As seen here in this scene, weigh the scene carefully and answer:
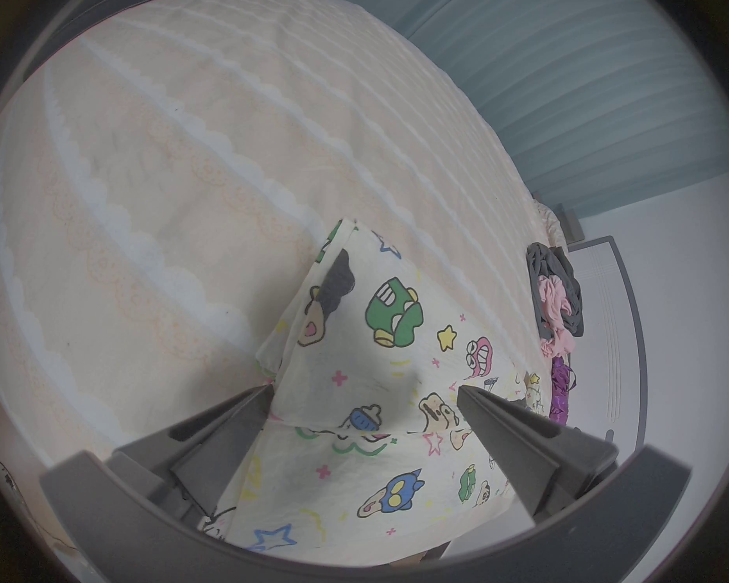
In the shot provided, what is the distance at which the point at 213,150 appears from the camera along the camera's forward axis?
0.093 metres

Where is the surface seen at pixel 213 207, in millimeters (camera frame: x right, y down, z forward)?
(-83, -46, 91)

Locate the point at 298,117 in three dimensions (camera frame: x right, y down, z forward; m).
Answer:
(-0.055, -0.145, 0.132)

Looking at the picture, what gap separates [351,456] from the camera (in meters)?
0.092

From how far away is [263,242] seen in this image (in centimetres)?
10.5

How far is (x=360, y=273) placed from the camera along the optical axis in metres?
0.123

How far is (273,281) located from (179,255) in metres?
0.051

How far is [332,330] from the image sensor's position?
0.346ft

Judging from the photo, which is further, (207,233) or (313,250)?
(313,250)

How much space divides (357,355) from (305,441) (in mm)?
52

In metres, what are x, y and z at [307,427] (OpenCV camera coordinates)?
(-0.028, 0.066, 0.085)

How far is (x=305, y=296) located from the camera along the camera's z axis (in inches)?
4.05

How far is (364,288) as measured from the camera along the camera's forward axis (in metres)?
0.122

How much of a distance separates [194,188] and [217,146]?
0.036 meters

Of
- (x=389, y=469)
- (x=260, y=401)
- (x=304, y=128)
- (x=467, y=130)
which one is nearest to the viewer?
(x=260, y=401)

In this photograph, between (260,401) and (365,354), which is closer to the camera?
(260,401)

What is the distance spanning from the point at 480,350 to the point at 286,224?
0.199 metres

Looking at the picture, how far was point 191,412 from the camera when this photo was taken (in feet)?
0.220

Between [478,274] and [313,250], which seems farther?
[478,274]

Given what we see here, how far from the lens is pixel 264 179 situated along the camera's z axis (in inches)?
4.37

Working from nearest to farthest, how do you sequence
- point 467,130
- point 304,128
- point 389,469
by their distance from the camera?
point 389,469 → point 304,128 → point 467,130

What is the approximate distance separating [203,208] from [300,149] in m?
0.083

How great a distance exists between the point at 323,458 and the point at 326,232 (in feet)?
0.427
